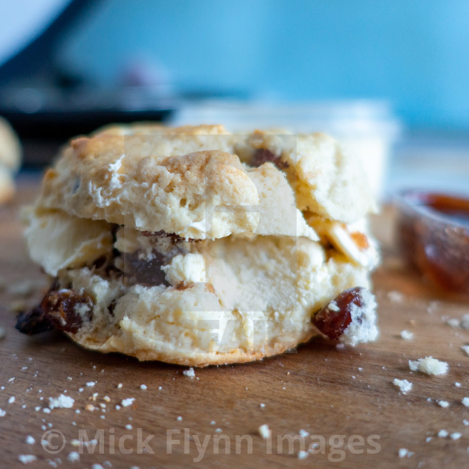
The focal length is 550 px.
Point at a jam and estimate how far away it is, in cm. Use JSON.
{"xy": [467, 248], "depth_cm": 13.4}
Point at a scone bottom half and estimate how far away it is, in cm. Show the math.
Location: (203, 243)
Edges: (29, 243), (374, 247)
Size in the image = sqrt((374 - 29)^2 + (247 - 243)^2) = 345 px
Physical size ≈ 6.8 cm
Depth = focal length * physical size / size in the image = 550 * 6.8 / 345 = 10.8 cm
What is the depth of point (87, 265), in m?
0.114
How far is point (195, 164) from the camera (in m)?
0.104
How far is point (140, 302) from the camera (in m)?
0.104
